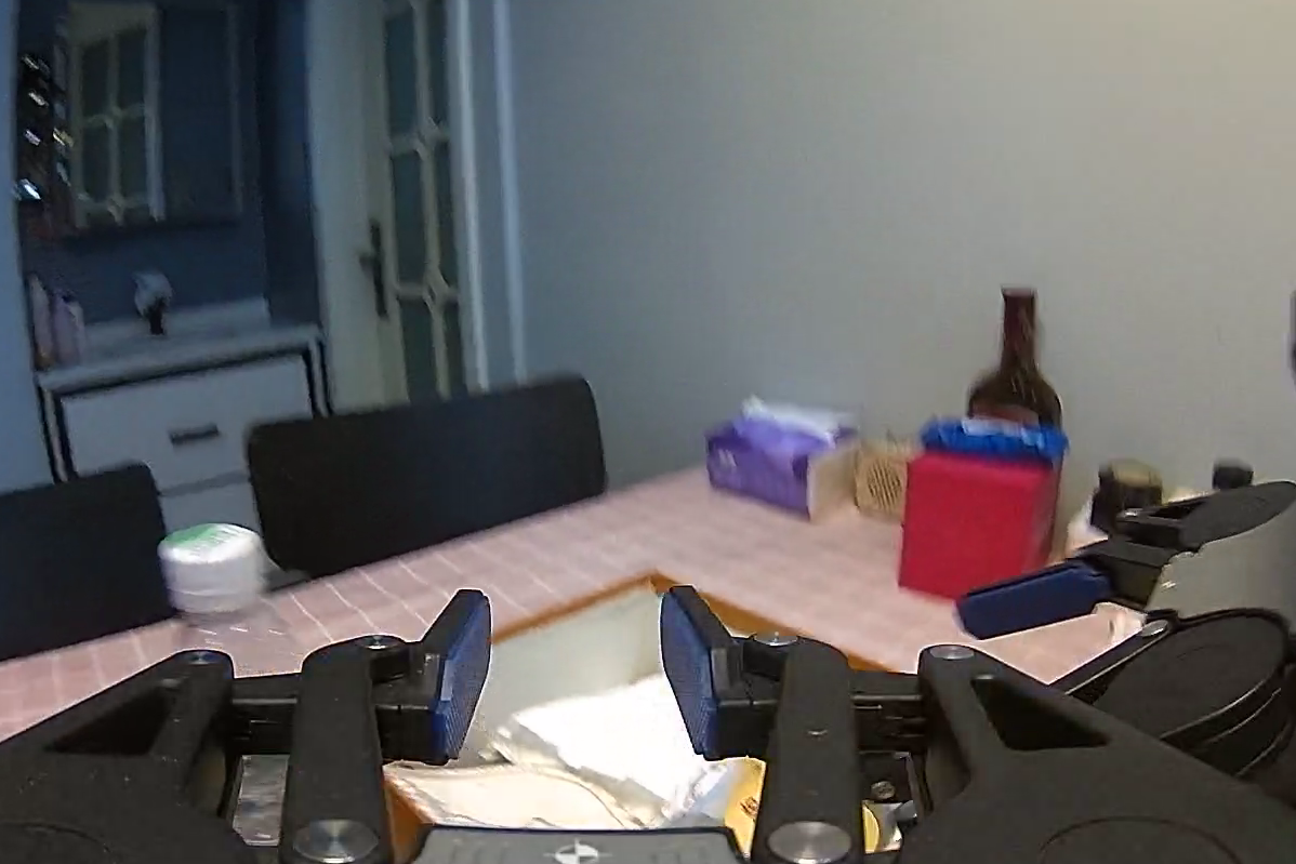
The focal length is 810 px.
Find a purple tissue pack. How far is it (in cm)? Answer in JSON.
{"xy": [784, 466], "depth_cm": 83.8}
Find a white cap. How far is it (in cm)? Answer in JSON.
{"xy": [213, 569], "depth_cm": 23.8}
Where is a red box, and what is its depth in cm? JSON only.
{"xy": [977, 524], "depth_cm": 58.8}
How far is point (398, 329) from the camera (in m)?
2.03
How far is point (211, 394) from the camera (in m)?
1.95
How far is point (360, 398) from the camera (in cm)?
210.2
